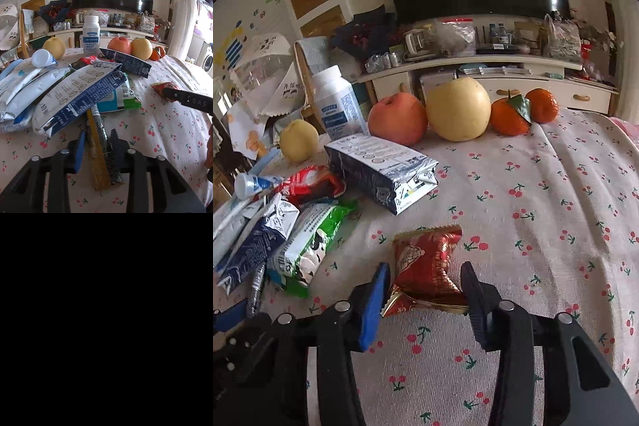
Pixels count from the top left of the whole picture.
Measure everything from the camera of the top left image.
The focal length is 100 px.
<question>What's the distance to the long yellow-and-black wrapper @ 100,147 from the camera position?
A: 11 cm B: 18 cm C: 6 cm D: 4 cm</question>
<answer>A</answer>
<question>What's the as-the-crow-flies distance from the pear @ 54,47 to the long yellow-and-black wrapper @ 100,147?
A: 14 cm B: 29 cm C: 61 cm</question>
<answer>B</answer>
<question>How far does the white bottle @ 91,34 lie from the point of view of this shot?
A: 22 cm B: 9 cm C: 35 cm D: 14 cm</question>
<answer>A</answer>
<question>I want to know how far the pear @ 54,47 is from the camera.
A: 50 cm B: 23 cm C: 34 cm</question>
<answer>B</answer>
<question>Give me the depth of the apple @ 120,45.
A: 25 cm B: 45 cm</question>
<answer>A</answer>
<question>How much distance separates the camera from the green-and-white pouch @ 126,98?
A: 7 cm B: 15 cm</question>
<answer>B</answer>
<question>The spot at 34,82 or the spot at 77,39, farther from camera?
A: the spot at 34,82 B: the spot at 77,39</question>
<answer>B</answer>
